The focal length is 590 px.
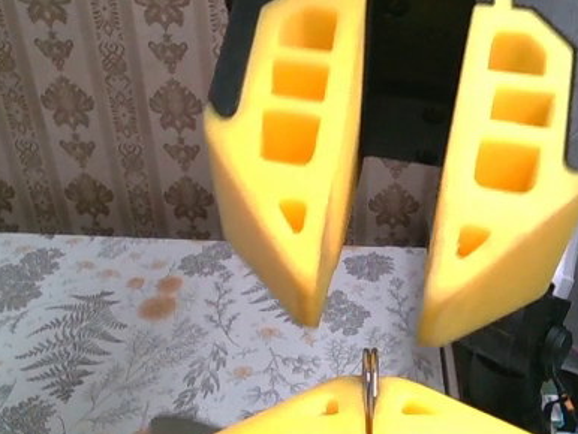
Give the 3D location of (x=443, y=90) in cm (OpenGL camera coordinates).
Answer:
(4.1, 3.4, -15.0)

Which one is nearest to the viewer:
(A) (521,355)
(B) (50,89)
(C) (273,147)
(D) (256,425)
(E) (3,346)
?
(D) (256,425)

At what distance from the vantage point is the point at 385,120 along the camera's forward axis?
0.159m

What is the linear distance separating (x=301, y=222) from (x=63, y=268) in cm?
69.8

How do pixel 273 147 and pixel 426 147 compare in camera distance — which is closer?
pixel 273 147

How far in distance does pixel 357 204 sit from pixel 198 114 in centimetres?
24.0

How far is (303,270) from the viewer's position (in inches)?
3.69

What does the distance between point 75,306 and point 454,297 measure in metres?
0.649

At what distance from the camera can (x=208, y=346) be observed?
24.09 inches

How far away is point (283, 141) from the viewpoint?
0.110 meters

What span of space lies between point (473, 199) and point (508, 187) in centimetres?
1.4

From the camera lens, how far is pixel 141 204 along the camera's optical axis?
0.845 metres

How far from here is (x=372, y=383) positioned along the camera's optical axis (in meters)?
0.087

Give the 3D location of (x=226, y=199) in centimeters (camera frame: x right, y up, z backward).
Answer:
(-1.1, 0.3, -10.9)

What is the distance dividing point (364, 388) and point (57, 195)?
0.843 m

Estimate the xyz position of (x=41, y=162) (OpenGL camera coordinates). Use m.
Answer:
(-0.335, 0.075, -0.832)

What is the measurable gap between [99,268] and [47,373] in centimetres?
16.8

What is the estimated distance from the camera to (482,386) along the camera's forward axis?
18.66 inches

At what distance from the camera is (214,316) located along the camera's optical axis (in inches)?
25.59

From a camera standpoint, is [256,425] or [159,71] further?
[159,71]

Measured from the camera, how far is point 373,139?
16.5cm

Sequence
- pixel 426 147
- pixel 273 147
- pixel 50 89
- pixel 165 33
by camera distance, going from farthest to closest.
pixel 50 89
pixel 165 33
pixel 426 147
pixel 273 147

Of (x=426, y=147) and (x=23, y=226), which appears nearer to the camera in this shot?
(x=426, y=147)
